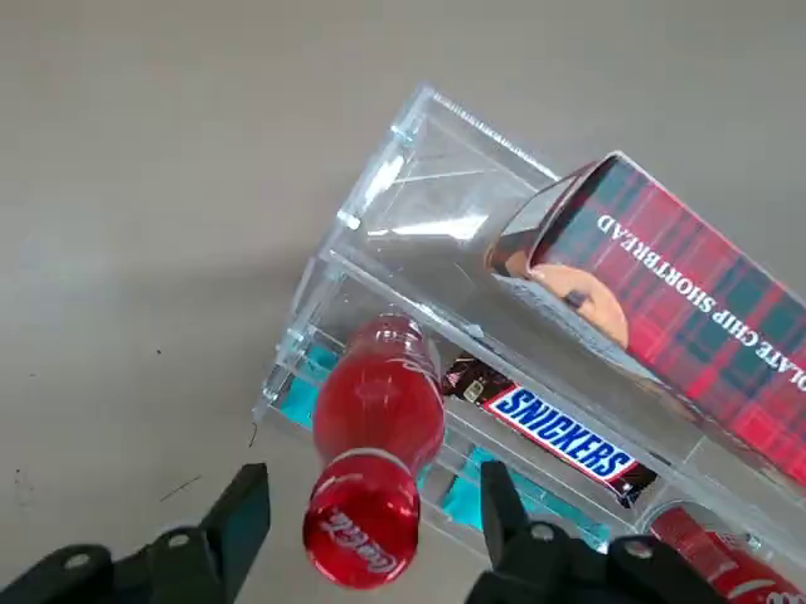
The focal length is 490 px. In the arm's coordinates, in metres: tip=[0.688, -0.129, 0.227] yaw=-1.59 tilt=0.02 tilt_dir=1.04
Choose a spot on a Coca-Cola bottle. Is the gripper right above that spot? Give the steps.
Coca-Cola bottle: at (368, 449)
Spot straight below the gripper: (377, 474)
Offset right in the image ~ 0.000 m
Offset up in the image ~ 0.019 m
Image right, in the arm's axes = (cos(yaw), sin(yaw)) = (cos(-1.59), sin(-1.59)) = (-0.019, -1.000)
Image up, in the arm's axes = (-sin(yaw), cos(yaw)) = (1.000, -0.019)
Move = offset right * image right + offset up * image up = 0.000 * (-0.019, -1.000) + 0.019 * (1.000, -0.019) = (0.019, 0.000) m
Target = tip + move = (0.688, -0.129) + (0.019, 0.000) = (0.707, -0.129) m
Length of the move = sqrt(0.019**2 + 0.000**2) = 0.019 m
Lined up (within 0.02 m)? 0.019 < 0.02, so yes
